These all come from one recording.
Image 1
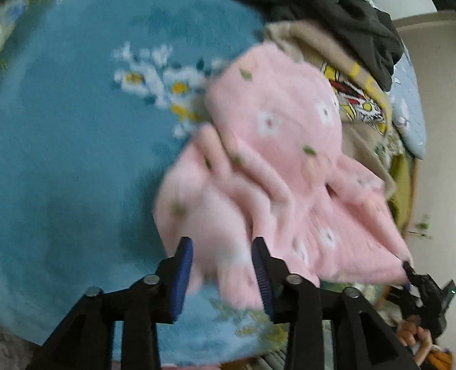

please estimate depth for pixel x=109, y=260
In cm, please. It's 20.7 cm away.
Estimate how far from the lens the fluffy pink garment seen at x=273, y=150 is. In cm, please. About 22.5 cm.
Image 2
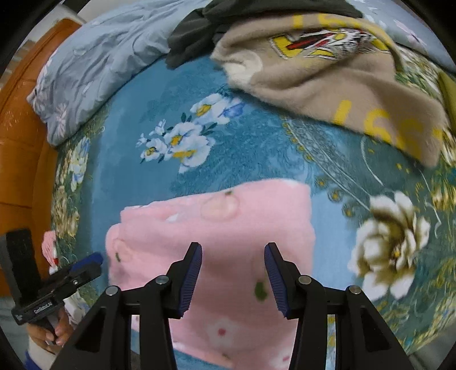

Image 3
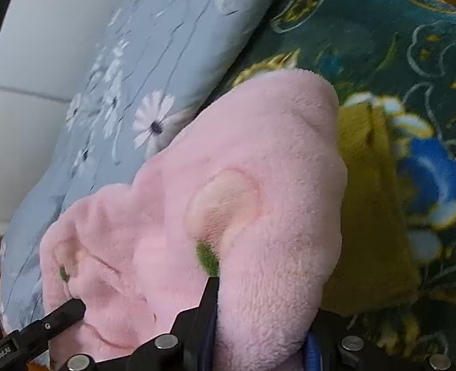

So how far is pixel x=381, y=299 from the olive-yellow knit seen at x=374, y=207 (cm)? Estimated: 8.3 cm.
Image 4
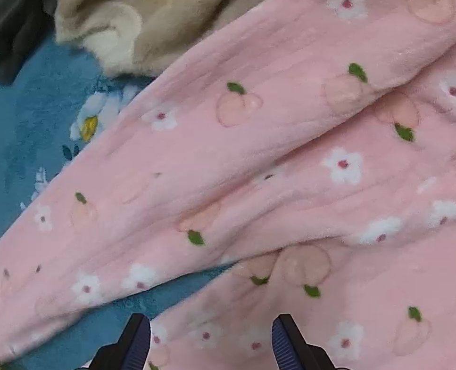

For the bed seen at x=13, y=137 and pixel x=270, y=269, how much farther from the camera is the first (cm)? Estimated 7.6 cm.
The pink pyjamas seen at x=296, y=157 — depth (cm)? 22.5 cm from the camera.
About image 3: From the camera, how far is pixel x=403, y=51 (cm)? About 25.1 cm from the camera.
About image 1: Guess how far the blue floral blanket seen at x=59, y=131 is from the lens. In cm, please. It's 17.1 cm away.
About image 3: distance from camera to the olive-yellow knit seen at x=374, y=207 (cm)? Its depth is about 23.1 cm.
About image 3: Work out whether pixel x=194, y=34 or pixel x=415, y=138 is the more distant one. That would be pixel x=194, y=34.
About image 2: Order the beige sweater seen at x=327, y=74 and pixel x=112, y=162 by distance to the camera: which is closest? It's the beige sweater seen at x=327, y=74.
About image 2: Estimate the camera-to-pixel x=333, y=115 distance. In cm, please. The depth is 20.7 cm.
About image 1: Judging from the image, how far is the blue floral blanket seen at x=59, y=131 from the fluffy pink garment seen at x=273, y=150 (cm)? Straight line: 26.5 cm.
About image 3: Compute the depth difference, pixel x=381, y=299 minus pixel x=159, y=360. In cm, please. Estimated 14.9 cm.
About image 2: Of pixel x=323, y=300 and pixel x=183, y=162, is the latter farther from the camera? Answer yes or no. yes
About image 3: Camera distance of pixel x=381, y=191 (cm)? The camera is 22.9 cm from pixel x=381, y=191.
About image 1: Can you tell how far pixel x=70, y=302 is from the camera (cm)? It's roughly 18.5 cm from the lens.
